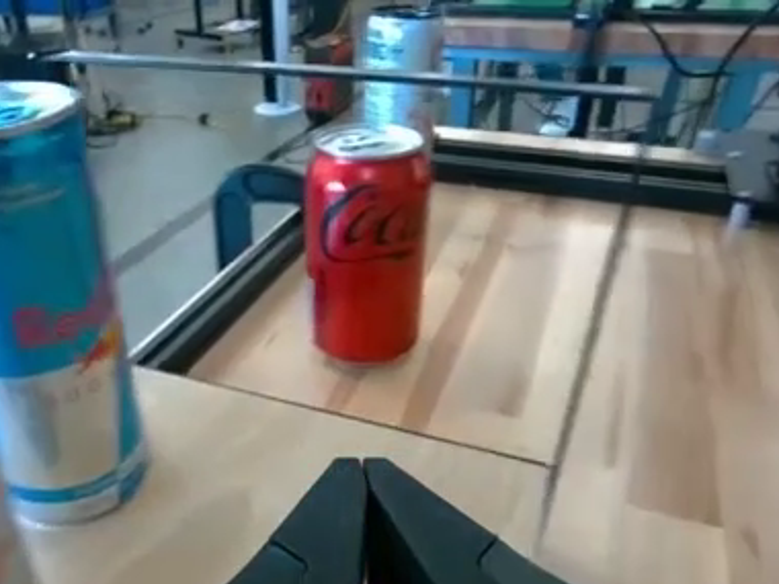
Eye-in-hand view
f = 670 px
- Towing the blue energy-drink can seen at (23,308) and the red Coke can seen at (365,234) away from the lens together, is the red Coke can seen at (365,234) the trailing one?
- No.
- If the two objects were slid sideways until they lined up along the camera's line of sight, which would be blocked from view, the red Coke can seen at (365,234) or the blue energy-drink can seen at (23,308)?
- The red Coke can.
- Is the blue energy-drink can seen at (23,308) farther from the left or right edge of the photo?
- Right.
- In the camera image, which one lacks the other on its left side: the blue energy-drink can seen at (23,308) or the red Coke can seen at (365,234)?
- The blue energy-drink can.
